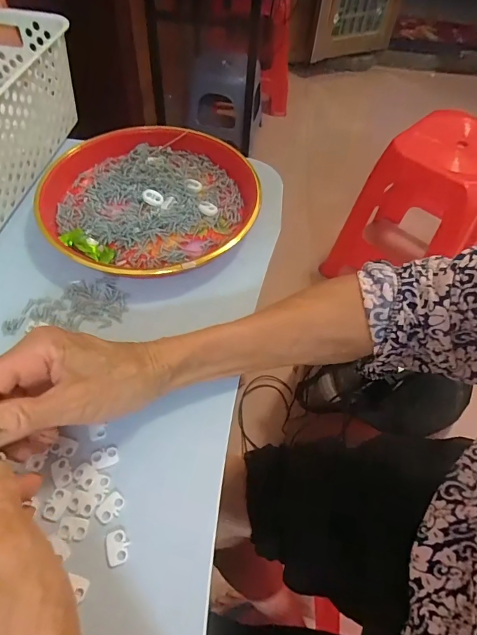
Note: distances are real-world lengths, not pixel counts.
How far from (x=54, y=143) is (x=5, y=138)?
101 millimetres

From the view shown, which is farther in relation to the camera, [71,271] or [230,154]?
[230,154]

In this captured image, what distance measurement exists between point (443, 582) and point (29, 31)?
26.87 inches

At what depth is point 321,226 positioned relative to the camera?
155.6cm

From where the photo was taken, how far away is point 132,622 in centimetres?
23.5

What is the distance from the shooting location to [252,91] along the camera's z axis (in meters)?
1.974

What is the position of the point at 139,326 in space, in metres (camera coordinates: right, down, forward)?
(-0.087, 0.008, 0.358)

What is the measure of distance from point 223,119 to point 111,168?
1929mm

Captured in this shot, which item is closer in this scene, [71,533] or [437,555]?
[71,533]

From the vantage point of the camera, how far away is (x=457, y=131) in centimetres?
106.6

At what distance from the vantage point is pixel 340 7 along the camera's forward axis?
212.7 centimetres

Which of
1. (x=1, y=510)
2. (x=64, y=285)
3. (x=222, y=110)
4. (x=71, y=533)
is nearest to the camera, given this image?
(x=1, y=510)

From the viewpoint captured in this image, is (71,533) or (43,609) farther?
(71,533)

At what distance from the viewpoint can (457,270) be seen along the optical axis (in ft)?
0.982

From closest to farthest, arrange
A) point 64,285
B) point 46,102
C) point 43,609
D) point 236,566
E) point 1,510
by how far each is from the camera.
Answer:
point 43,609 → point 1,510 → point 64,285 → point 46,102 → point 236,566

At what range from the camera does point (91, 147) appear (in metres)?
0.451

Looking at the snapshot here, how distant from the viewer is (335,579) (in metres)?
0.473

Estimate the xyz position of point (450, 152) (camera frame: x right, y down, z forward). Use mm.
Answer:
(551, -430, 1046)

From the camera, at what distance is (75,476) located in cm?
27.8

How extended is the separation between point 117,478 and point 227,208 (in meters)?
0.283

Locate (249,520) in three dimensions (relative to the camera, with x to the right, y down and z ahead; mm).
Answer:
(13, 246, 511)

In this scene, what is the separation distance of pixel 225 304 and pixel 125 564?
0.686ft

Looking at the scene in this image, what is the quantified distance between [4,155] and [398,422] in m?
0.709
